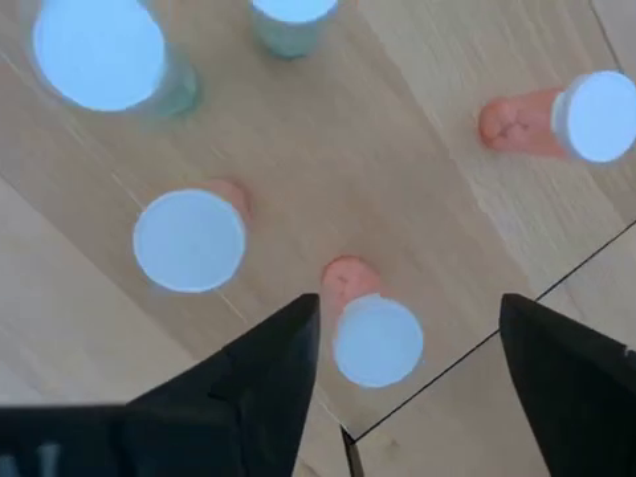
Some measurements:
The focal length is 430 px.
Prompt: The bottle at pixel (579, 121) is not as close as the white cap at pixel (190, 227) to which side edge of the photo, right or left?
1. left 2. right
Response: 1. left

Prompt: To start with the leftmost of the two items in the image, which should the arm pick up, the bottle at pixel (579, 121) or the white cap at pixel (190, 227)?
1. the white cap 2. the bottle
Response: 1. the white cap

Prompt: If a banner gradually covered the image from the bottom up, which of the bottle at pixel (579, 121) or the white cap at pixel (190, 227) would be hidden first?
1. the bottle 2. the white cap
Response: 2. the white cap

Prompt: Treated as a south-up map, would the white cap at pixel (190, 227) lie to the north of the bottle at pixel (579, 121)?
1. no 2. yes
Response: 2. yes

